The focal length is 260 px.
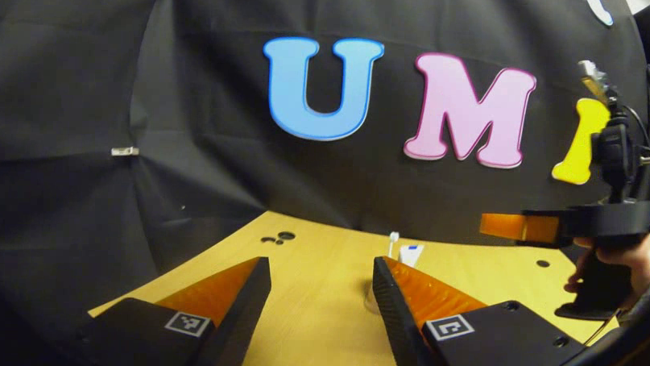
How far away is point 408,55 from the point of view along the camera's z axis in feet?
1.83

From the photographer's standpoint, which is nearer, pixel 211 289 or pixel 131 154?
pixel 211 289

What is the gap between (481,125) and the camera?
1.950 feet

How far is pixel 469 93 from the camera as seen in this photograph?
1.851 feet

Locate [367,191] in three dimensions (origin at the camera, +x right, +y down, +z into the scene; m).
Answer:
(0.131, 0.031, 0.786)

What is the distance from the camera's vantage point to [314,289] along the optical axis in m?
0.57

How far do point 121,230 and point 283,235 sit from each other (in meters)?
0.56

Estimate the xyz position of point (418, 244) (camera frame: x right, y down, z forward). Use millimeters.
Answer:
(307, 242, 804)

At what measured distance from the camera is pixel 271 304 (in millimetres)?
500

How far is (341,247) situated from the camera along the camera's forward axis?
2.555 ft

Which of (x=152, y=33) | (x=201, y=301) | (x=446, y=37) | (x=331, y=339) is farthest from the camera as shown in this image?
(x=152, y=33)

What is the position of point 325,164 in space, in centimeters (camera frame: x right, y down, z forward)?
(0.0, -6.1, 76.7)

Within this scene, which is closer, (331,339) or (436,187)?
(331,339)

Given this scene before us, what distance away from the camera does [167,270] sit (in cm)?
81.9

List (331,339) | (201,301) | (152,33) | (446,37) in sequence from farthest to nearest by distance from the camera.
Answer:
(152,33), (446,37), (331,339), (201,301)

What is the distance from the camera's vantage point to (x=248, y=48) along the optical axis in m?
0.63

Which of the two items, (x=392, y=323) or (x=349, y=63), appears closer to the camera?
(x=392, y=323)

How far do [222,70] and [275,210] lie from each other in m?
0.58

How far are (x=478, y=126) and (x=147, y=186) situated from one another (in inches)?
40.95

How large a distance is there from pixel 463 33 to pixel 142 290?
1.05 m

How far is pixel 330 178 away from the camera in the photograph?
2.612ft

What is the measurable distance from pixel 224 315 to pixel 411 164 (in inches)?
26.82

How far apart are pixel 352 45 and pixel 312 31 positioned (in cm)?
12.1
